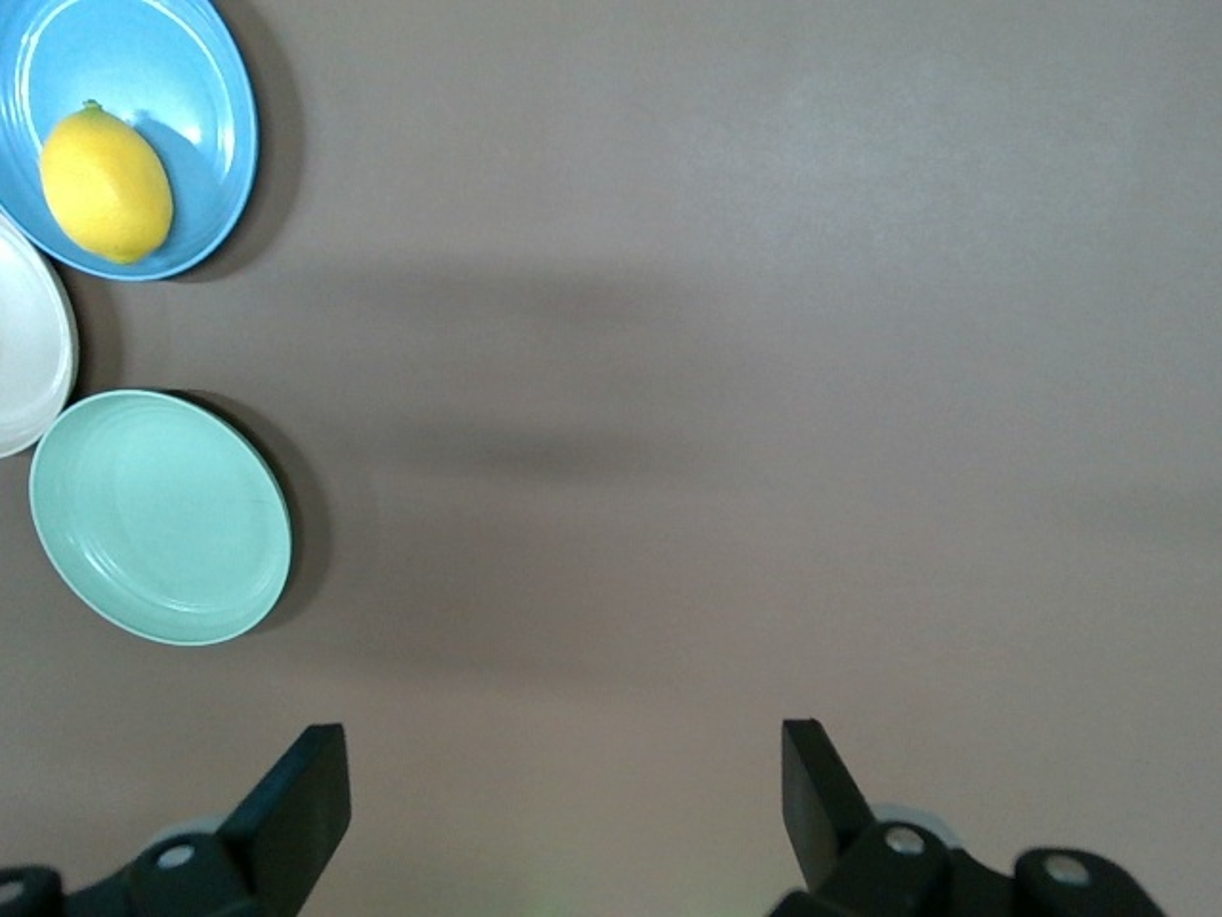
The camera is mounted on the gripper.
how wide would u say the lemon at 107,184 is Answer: The lemon at 107,184 measures 6.9 centimeters across.
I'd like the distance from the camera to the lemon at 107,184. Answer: The lemon at 107,184 is at a depth of 42.5 centimeters.
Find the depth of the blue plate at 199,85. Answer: The blue plate at 199,85 lies at roughly 45.5 centimeters from the camera.
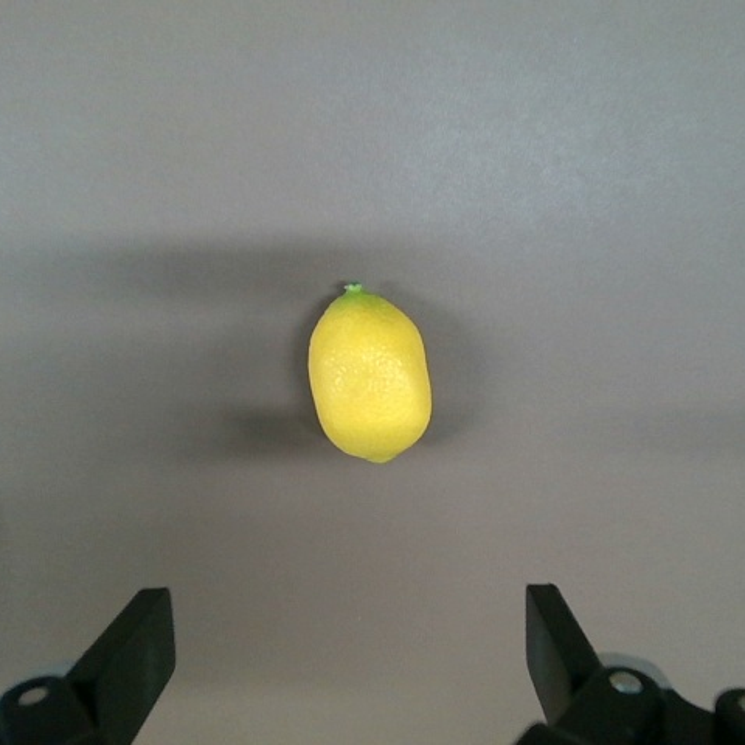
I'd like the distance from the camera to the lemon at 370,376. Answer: The lemon at 370,376 is at a depth of 28.2 centimeters.
